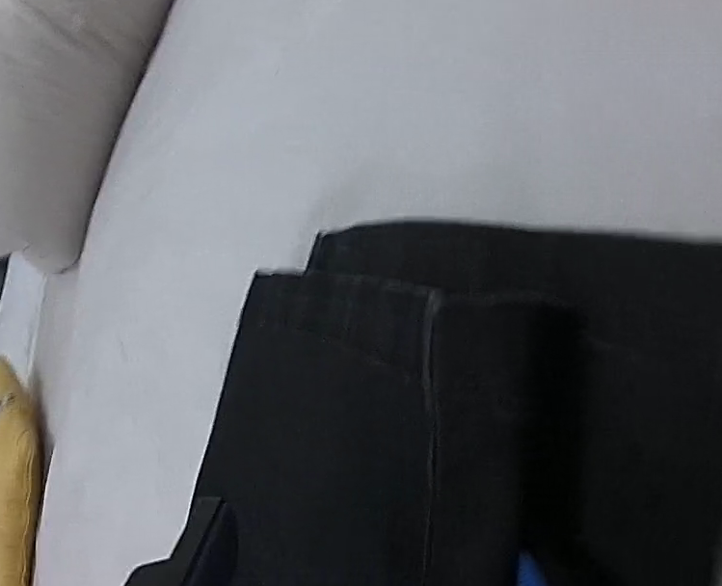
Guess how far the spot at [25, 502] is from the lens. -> Around 0.864 m.
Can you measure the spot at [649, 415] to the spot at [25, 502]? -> Around 1.042 m.
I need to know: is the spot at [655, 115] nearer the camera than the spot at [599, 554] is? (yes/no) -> No.
